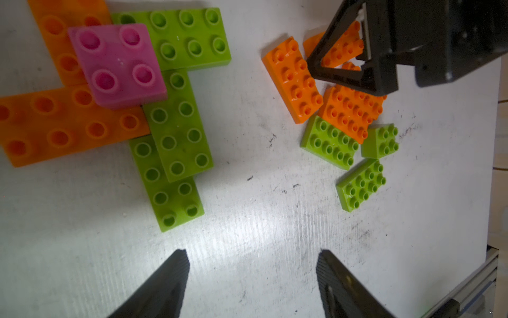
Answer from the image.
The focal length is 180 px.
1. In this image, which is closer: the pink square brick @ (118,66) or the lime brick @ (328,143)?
the pink square brick
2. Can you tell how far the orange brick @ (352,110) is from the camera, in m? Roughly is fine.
0.19 meters
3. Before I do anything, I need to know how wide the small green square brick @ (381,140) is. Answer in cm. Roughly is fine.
3 centimeters
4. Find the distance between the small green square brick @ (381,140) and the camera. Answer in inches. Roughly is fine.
8 inches
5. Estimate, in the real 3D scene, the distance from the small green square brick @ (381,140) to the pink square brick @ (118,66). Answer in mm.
233 millimeters
